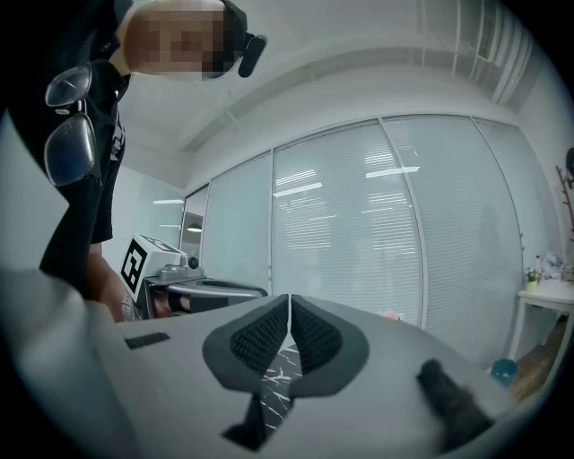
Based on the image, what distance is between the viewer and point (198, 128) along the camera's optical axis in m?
1.748

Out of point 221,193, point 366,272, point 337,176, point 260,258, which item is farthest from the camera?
point 221,193

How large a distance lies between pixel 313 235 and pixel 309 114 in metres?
1.285

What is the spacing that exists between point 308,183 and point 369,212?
20.20 inches

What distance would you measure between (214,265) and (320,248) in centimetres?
117.2

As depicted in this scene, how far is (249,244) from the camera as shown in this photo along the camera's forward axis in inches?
47.38

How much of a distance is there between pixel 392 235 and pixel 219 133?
2.911 meters

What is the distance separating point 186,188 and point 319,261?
8.491ft

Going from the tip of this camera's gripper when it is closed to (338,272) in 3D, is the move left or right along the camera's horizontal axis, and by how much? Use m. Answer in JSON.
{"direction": "right", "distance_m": 0.345}

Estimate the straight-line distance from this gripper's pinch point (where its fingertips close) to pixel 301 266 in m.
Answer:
0.896

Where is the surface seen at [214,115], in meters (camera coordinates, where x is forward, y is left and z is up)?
(1.585, 1.145, 1.775)

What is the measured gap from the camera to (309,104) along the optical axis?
1.207m

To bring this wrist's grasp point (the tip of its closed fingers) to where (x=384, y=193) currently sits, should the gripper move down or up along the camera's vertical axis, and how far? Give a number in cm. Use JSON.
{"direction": "up", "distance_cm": 29.6}

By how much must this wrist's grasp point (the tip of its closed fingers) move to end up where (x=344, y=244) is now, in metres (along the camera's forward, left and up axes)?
(0.761, -0.389, -0.053)

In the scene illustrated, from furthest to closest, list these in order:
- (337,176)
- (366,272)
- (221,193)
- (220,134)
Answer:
(220,134) → (221,193) → (337,176) → (366,272)

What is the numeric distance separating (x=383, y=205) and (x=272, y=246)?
882 millimetres

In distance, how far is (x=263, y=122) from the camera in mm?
1480

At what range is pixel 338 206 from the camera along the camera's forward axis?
3.047ft

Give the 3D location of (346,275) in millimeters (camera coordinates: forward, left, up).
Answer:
(824, -386, -311)

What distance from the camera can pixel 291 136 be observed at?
47.82 inches

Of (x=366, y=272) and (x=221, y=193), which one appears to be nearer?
(x=366, y=272)

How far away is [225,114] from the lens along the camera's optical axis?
63.58 inches

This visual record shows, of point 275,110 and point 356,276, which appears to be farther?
point 275,110

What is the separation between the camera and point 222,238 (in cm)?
138.9

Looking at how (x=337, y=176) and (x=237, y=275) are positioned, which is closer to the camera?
(x=337, y=176)

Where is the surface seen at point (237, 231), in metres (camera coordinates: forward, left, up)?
(1.304, 0.510, -0.032)

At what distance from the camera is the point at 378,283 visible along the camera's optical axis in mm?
728
